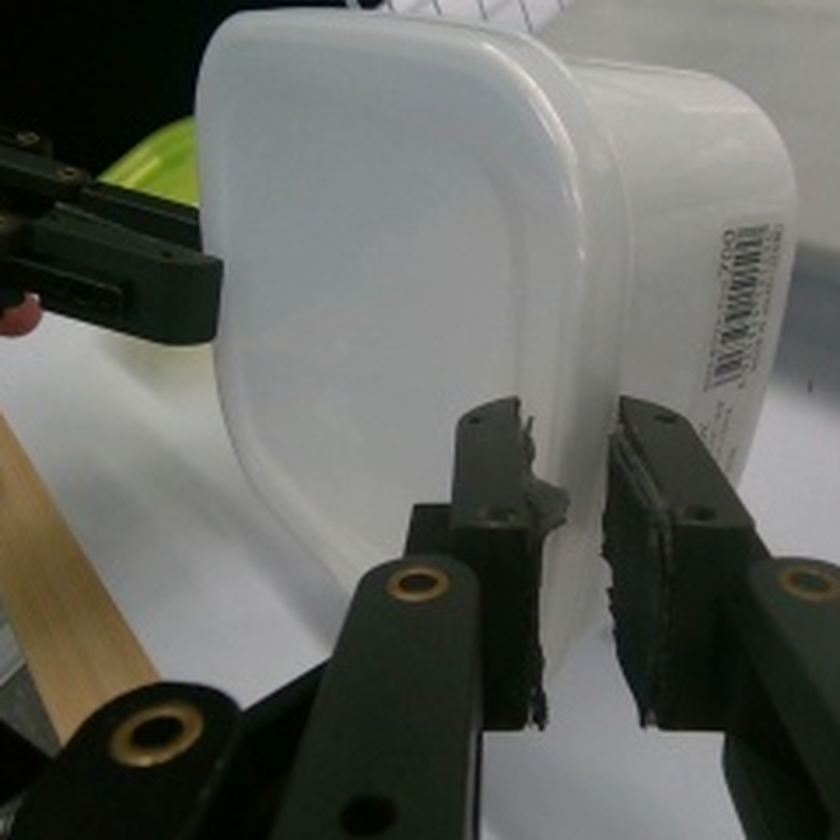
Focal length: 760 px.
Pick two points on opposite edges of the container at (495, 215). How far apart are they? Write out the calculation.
True size ≈ 13.5 cm
Edge pixels: (230, 278), (759, 397)
Size in the image = sqrt((759 - 230)^2 + (397 - 278)^2) = 542 px
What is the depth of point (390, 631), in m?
0.064
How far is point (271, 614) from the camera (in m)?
0.250
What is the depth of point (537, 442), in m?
0.116
